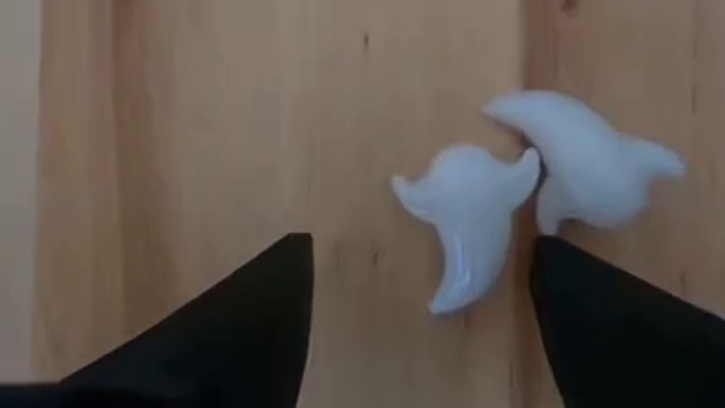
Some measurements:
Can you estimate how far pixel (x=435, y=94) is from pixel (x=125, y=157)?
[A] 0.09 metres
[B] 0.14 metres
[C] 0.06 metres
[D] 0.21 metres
C

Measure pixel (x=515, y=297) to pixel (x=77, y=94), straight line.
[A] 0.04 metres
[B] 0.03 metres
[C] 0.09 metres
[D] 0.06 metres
C

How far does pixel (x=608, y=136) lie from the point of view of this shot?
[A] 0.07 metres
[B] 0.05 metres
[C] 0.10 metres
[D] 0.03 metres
C

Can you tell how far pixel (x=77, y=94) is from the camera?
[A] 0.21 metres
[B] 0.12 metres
B

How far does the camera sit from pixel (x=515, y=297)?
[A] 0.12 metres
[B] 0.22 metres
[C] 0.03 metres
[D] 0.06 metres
A

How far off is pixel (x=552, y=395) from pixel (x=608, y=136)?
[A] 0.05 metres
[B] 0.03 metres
A

